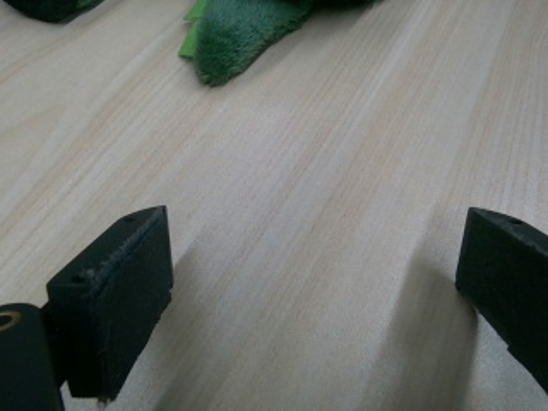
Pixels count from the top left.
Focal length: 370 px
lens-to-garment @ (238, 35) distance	13 cm.
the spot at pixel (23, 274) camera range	10 cm.
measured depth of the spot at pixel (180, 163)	12 cm.
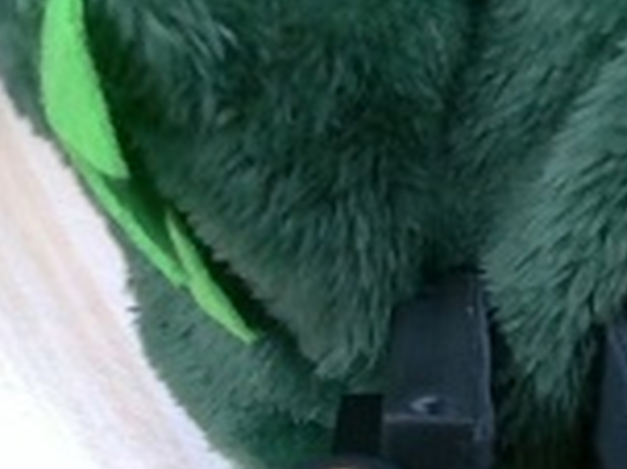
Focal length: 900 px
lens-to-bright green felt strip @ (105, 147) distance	8 cm.
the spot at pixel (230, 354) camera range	10 cm.
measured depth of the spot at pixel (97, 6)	8 cm.
